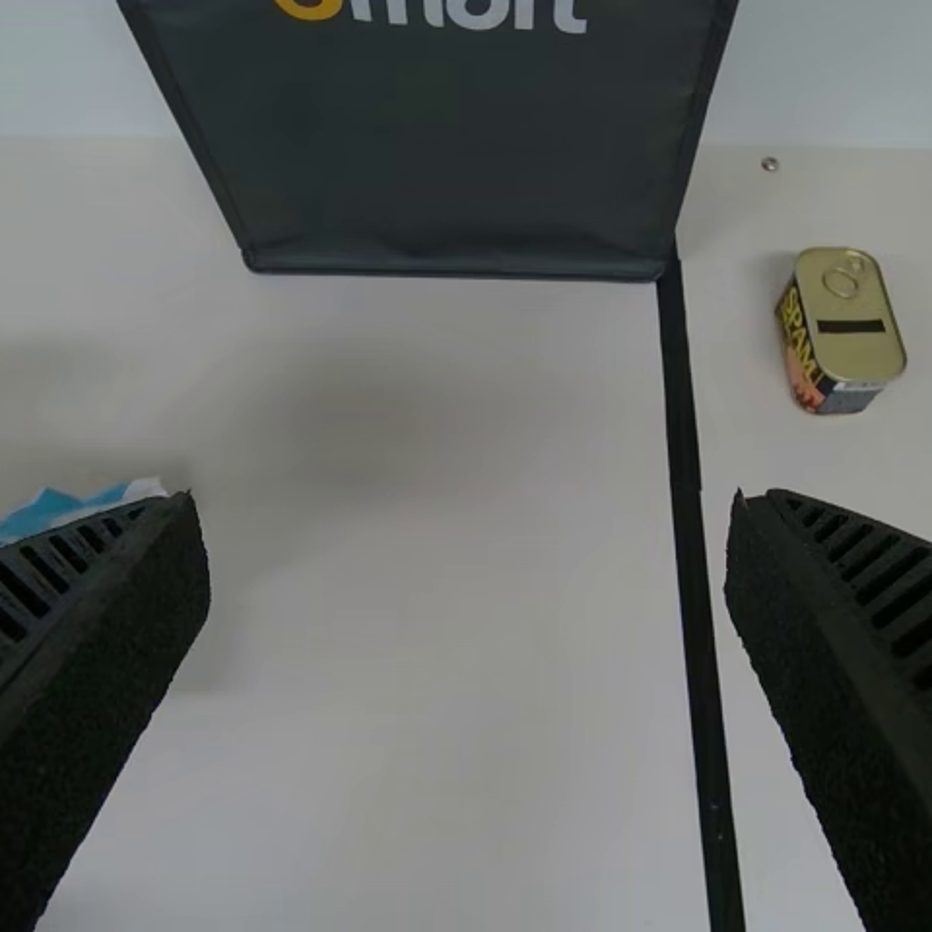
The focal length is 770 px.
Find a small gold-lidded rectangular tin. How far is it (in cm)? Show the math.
Pixel: (837, 321)
Endpoints: (815, 250), (859, 411)
Size in pixels = √((859 - 815)² + (411 - 250)²) = 167 px
Physical size ≈ 10.7 cm
Distance from the camera = focal length × physical size / size in pixels = 770 × 10.7 / 167 = 49.3 cm
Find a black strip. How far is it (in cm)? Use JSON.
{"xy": [672, 331], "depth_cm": 51.4}
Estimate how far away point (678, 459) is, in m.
0.475
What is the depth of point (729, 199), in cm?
56.5
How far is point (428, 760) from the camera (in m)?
0.399
